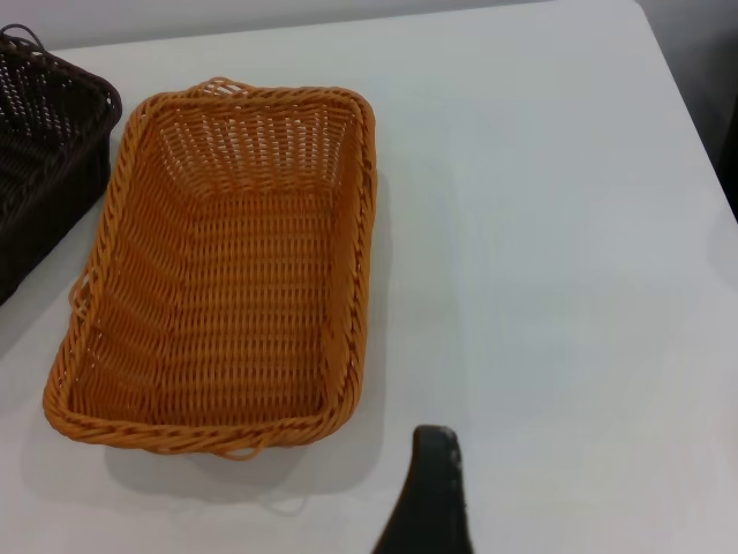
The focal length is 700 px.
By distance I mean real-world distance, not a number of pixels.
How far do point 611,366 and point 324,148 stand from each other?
292 mm

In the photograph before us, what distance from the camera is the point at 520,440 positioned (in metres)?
0.478

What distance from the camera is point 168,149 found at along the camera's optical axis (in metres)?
0.607

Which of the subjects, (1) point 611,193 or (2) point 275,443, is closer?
(2) point 275,443

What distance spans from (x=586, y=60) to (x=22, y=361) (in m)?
0.561

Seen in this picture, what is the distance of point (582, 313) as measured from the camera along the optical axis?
20.75 inches

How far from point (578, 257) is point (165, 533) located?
1.189 feet

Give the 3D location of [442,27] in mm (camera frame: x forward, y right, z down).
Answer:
(716, 80, -260)

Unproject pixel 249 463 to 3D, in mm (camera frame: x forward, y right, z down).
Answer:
(486, -78, 124)

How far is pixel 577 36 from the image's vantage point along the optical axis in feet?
2.269

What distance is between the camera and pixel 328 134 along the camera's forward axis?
59.4 centimetres

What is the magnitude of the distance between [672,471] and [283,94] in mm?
406

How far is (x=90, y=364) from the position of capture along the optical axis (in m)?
0.465

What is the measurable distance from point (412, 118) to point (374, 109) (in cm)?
3.8

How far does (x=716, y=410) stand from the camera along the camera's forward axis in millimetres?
480

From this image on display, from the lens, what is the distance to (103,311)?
0.488m

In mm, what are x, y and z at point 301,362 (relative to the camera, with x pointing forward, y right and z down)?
(521, -46, 59)

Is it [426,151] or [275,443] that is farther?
[426,151]

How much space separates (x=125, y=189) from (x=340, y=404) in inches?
10.02

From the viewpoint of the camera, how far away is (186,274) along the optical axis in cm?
57.4

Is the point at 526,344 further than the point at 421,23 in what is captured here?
No
